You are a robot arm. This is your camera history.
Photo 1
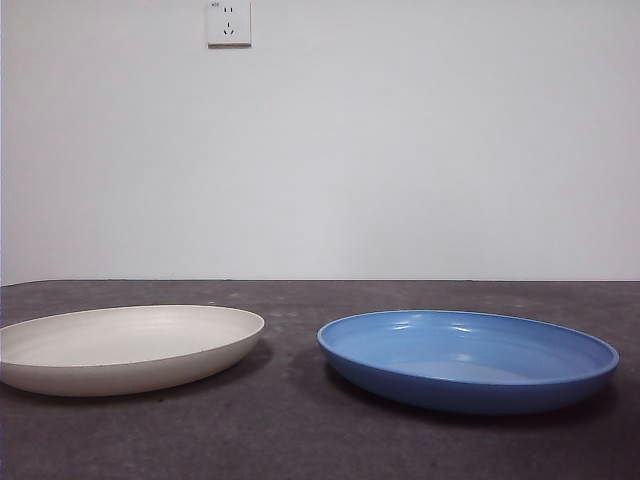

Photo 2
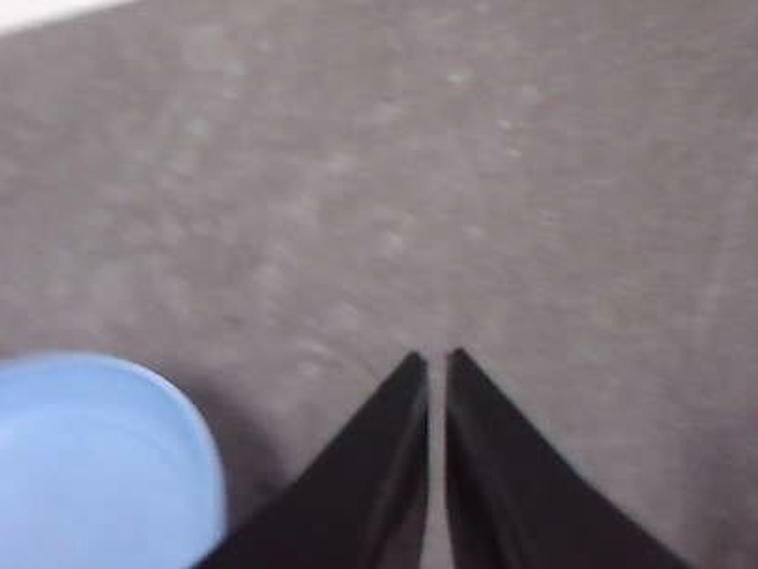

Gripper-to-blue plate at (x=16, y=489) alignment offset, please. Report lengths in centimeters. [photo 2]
Left 14.5 centimetres / down 13.5 centimetres

